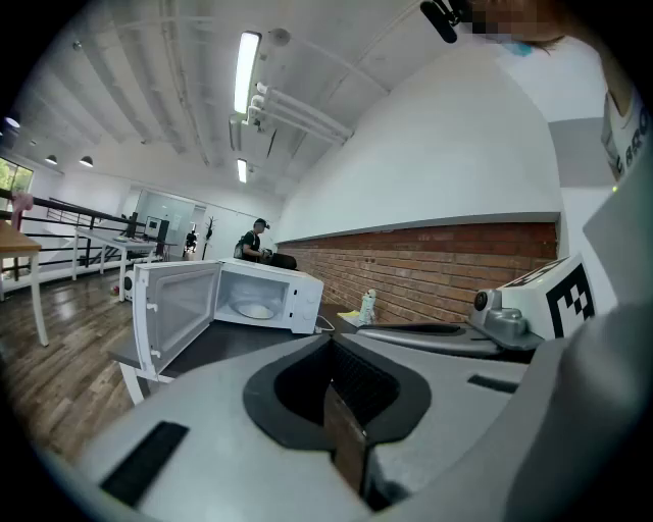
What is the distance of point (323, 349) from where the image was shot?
3.77 inches

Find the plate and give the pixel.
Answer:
(254,309)

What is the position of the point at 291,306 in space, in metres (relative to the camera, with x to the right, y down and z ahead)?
(-0.159, 0.208, 0.651)

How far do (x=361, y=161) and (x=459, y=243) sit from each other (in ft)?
3.939

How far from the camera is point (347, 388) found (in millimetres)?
81

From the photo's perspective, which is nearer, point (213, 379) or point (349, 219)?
point (213, 379)

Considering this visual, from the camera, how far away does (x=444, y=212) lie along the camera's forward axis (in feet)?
2.092

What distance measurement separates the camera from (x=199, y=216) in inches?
142.43

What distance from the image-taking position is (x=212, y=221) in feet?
12.522

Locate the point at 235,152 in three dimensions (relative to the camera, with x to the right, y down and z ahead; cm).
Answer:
(-187.2, -217.3, 248.9)

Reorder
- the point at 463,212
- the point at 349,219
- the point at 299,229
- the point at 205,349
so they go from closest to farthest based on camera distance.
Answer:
the point at 205,349
the point at 463,212
the point at 349,219
the point at 299,229

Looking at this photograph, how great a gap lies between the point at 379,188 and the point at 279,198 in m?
4.320

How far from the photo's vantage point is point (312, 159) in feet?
9.188

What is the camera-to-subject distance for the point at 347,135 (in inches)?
66.43

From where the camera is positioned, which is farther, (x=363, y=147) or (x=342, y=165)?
(x=342, y=165)

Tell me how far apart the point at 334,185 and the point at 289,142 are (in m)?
1.639

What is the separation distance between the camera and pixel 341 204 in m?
1.552

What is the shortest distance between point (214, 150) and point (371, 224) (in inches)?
177.49
